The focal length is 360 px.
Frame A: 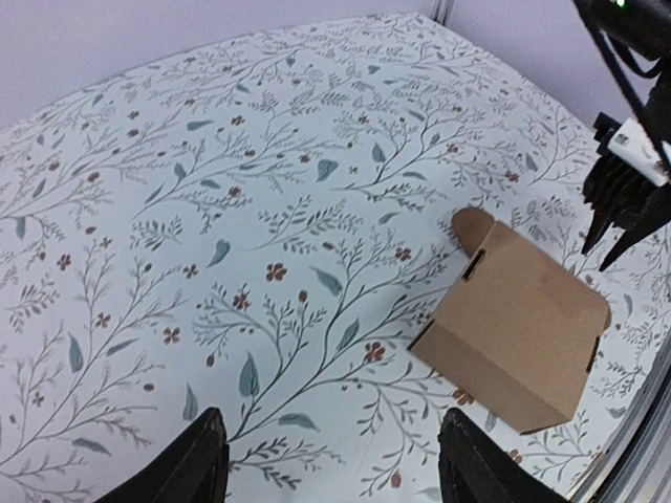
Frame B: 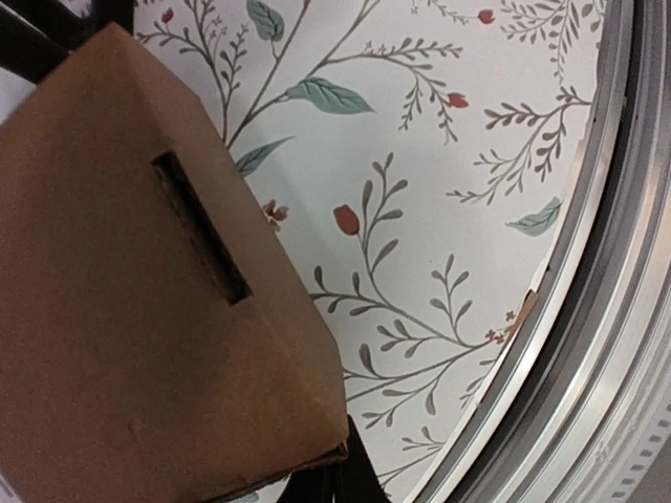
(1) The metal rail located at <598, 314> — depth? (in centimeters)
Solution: 13cm.
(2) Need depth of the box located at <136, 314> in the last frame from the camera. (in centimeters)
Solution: 6cm.
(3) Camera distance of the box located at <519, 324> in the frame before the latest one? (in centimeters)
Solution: 20cm.
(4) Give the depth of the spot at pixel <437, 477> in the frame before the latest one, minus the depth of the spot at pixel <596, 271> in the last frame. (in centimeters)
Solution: 5cm.
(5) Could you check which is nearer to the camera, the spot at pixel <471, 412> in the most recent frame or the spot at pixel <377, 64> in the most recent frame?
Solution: The spot at pixel <377, 64> in the most recent frame.
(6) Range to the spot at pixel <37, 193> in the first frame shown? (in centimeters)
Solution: 30cm.
